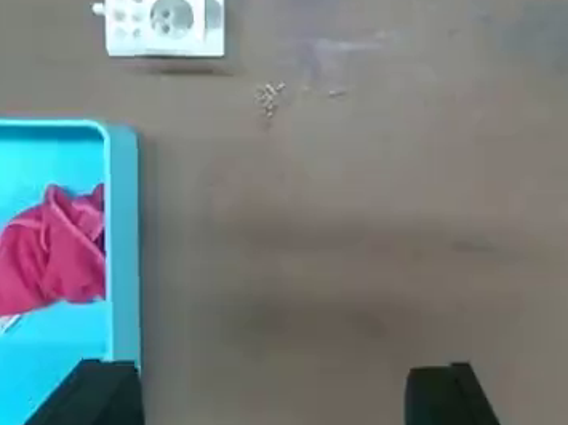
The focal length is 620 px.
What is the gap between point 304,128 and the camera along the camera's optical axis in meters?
0.535

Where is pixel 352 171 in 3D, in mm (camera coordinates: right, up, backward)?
(61, 36, -539)

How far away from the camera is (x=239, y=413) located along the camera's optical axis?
1.918 ft

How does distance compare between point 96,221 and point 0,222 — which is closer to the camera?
point 96,221

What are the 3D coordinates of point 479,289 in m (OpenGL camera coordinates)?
(0.176, -0.069, -0.552)

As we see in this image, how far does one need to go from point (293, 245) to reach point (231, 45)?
182 mm

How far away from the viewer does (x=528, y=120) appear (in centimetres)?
52.3

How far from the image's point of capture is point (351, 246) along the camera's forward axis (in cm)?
55.1

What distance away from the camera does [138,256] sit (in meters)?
0.562

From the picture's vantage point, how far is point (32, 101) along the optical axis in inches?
21.41

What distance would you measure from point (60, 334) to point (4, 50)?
25.7cm

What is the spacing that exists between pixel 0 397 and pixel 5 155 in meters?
0.225

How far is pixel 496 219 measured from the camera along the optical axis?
540 mm

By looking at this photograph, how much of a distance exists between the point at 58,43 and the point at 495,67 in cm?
37.6

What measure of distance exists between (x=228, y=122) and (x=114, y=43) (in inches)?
5.11

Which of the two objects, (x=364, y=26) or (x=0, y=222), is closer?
(x=364, y=26)

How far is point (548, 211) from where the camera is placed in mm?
536

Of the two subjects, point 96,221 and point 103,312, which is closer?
point 96,221

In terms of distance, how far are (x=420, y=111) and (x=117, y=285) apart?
11.27 inches

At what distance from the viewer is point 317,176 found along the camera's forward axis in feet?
1.777

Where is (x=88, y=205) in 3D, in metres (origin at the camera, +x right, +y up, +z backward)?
(-0.161, 0.007, -0.524)
